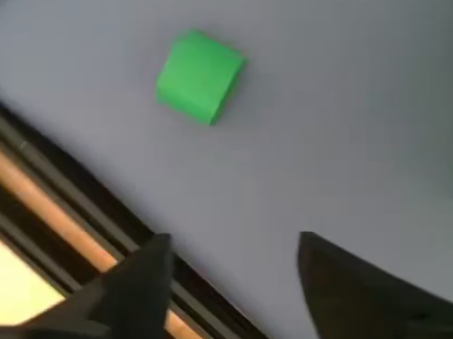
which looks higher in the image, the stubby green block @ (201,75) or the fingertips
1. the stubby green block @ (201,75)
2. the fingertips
1.
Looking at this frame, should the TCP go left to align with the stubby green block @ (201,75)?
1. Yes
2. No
1.
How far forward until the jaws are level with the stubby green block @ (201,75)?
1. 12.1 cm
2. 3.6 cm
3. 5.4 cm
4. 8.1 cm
4.
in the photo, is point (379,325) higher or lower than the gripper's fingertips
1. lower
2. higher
1.
